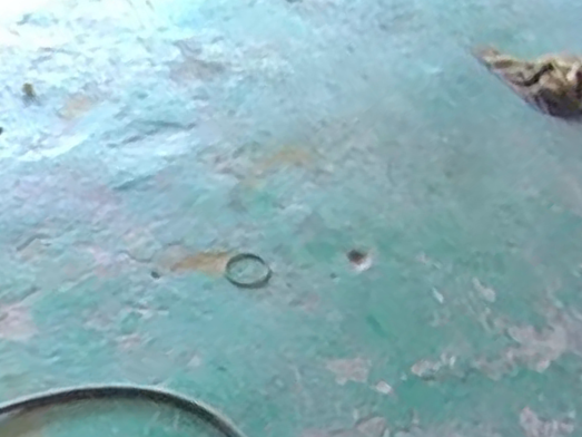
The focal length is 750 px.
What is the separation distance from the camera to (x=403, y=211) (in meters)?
1.453

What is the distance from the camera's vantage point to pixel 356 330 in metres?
1.216

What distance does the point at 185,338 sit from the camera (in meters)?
1.190

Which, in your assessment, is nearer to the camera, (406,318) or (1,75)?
(406,318)

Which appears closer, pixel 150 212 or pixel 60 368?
pixel 60 368

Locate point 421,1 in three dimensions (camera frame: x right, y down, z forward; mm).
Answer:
(397, -660, 2268)

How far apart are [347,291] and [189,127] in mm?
557

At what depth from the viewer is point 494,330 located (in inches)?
48.96

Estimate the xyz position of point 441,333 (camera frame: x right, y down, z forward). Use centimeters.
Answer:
(24.9, 19.1, 123.2)

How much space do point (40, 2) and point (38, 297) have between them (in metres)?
1.093

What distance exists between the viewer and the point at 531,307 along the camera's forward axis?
1.280m

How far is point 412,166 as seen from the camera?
155.9 centimetres

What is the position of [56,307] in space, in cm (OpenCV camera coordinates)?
(-38.2, 14.4, 123.5)

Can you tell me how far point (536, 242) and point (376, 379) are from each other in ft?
1.452

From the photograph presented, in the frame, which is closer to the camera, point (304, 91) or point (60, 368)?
point (60, 368)

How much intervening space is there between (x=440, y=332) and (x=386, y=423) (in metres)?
0.201

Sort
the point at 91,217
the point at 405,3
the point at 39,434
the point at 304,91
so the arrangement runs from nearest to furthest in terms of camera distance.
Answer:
the point at 39,434, the point at 91,217, the point at 304,91, the point at 405,3

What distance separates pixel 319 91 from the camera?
1.728 metres

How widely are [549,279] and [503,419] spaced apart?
323 millimetres

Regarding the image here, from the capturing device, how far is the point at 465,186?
60.32 inches

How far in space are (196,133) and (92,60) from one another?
1.277ft

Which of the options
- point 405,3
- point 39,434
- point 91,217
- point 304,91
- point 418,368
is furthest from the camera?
point 405,3

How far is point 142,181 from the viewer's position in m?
1.477
